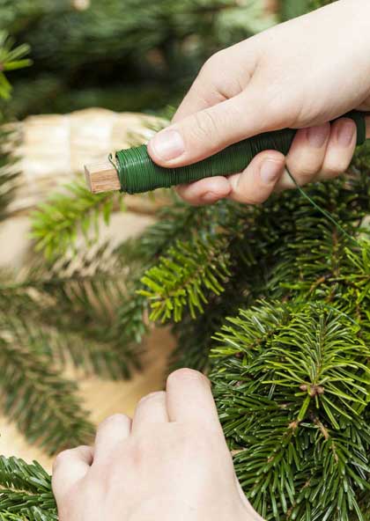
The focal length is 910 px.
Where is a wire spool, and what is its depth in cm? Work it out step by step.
Location: (212, 165)
Edge pixels: (119, 179), (366, 127)
Span in the image = √((366 − 119)² + (179 − 127)²) = 252 px
Real span ≈ 12.0 cm
Depth = focal length × real span ÷ span in the image = 910 × 12.0 ÷ 252 = 43.3 cm
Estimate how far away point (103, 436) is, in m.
0.386
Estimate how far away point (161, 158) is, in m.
0.414
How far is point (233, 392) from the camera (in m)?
0.383
